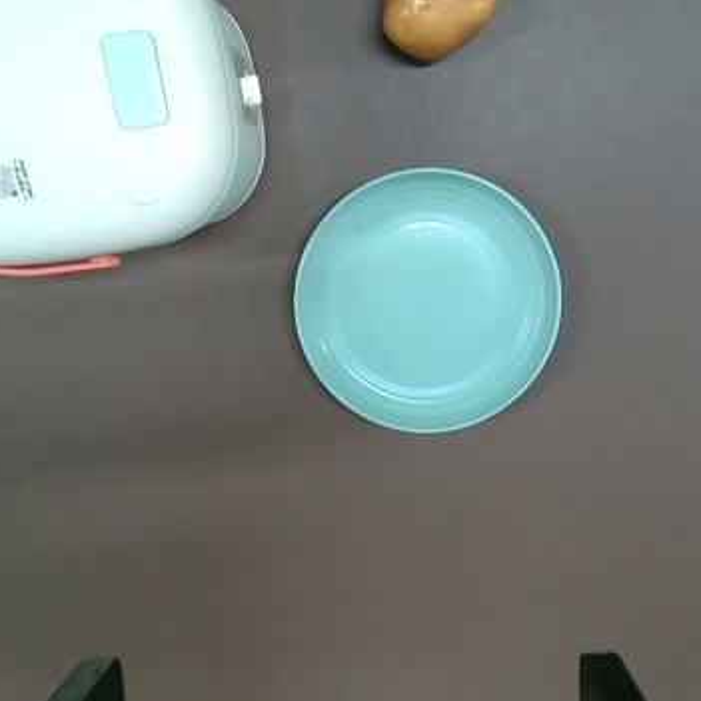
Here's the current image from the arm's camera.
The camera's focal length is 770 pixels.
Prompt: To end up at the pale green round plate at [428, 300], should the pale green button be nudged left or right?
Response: Right

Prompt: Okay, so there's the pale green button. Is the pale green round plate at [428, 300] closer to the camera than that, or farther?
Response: Farther

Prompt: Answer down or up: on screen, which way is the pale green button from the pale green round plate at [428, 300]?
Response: Up

